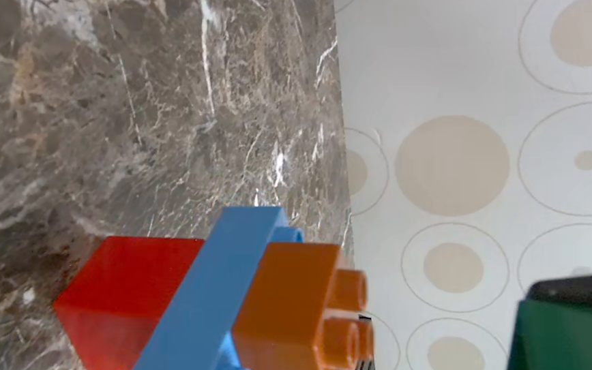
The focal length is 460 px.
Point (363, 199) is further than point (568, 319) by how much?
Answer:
The gap is 48.7 cm.
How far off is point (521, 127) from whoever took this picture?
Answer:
Looks like 54.5 cm.
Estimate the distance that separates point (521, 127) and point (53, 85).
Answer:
About 50.9 cm, straight-line.
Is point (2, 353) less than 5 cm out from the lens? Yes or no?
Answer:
No
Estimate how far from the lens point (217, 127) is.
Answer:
I'd say 23.0 cm.
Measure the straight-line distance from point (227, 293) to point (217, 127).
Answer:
They're about 13.2 cm apart.
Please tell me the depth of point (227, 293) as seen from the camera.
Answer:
About 11.2 cm from the camera.
